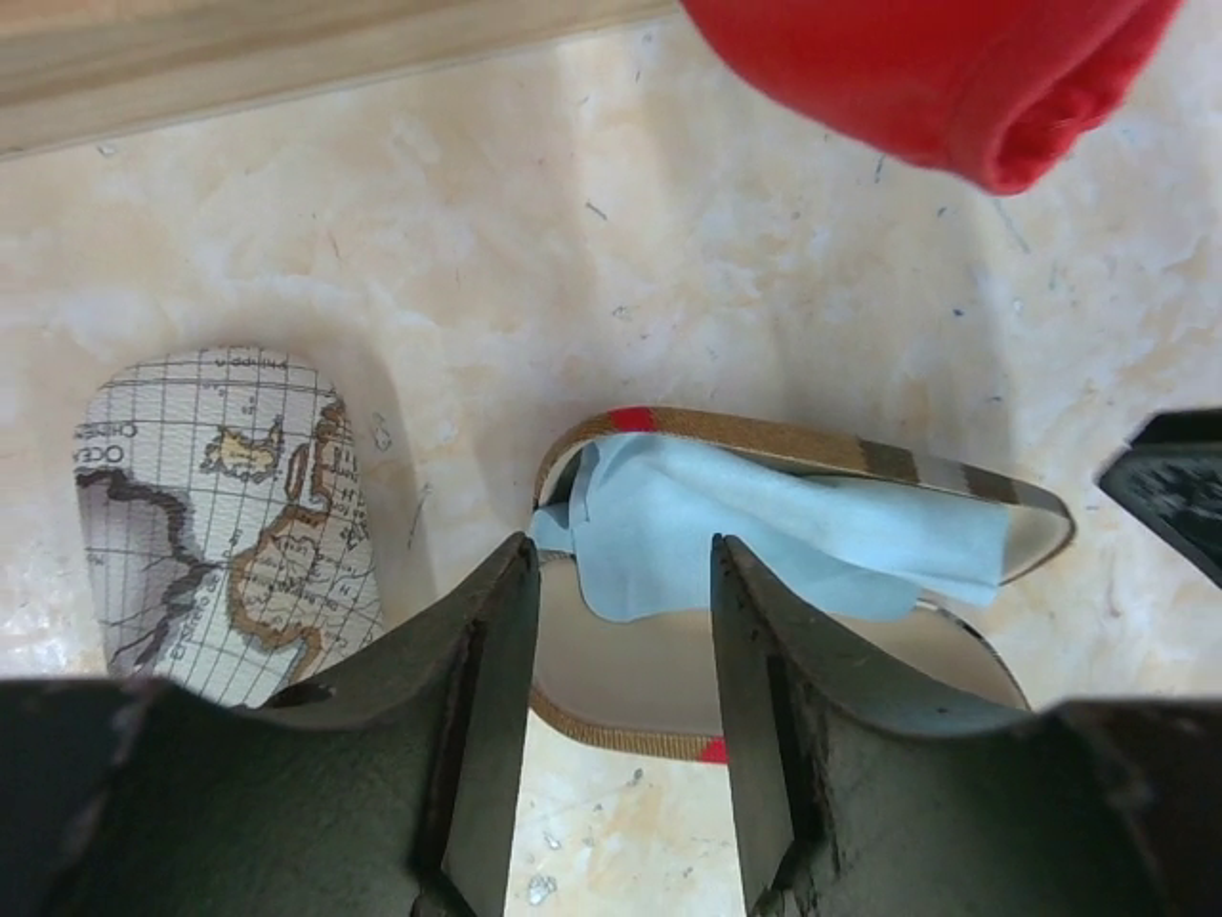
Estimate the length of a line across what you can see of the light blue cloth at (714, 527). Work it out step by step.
True span ≈ 14.0 cm
Opposite edges: (531, 527), (1007, 527)
Apparent span = 1007 - 531 = 476 px
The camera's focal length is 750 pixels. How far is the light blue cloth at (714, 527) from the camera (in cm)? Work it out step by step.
Depth = focal length · true span / apparent span = 750 · 14.0 / 476 = 22.1 cm
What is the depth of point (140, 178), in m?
0.191
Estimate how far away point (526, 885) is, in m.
0.225
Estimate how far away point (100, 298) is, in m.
0.189
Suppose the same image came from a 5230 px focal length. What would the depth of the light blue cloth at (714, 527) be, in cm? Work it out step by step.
Depth = focal length · true span / apparent span = 5230 · 14.0 / 476 = 153.8 cm
